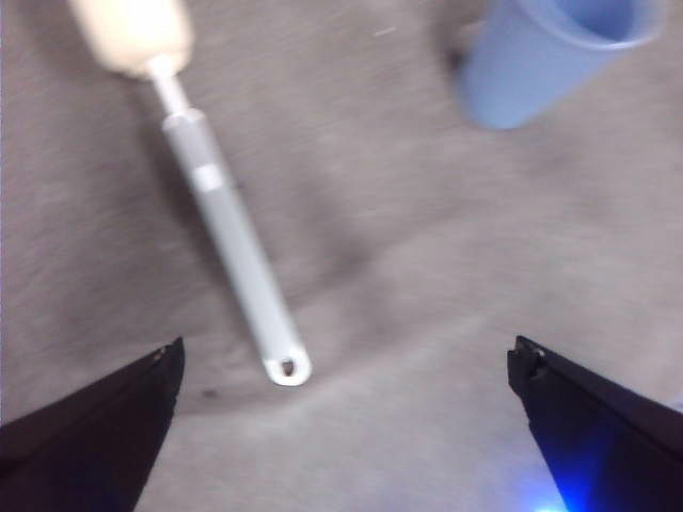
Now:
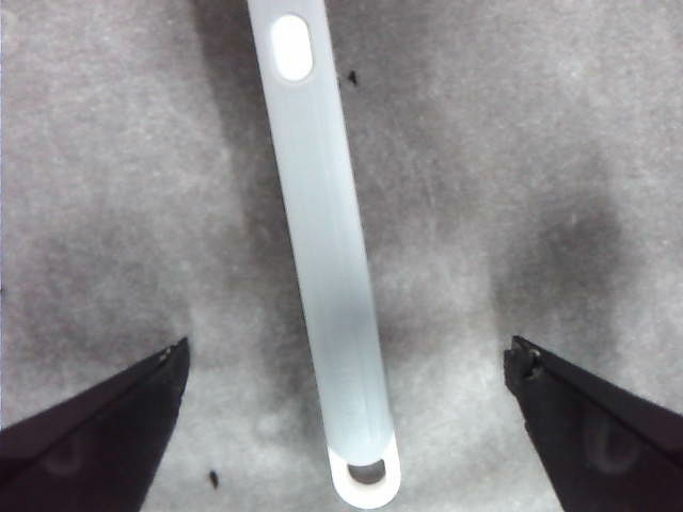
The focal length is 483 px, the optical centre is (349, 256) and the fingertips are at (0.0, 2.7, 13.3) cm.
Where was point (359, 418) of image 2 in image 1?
[276, 334]
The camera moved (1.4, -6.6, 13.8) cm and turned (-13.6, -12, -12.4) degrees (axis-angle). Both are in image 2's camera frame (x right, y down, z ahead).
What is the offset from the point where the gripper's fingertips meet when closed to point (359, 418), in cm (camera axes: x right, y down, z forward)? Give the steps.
In image 1: (276, 334)
Lens distortion: small
With the camera's turn undone = (276, 334) rotated by (13.6, 12, 12.4) degrees = (375, 213)
Disparity in y = 213 - 418 = -205 px
Pixels from centre = 213 - 256 = -43 px
Depth = (focal length · move down - pixels from centre · move ahead) / disparity = (483 · (-6.6) - (-43) · 13.8) / (-205) = (-3187.8 - (-593.4)) / (-205) = -2594.4 / (-205) = 12.7 cm
Right of the camera = (x - centre x) · depth / focal length = (359 - 349) · 12.7 / 483 = 0.3 cm
Down from the camera = (y - centre y) · depth / focal length = (418 - 256) · 12.7 / 483 = 4.3 cm
From the fingertips = (right, down, depth) - fingertips = (0.3, 4.3, 12.7) - (0.0, 2.7, 13.3) = (0.3, 1.6, -0.6) cm
Between the fingers? maybe
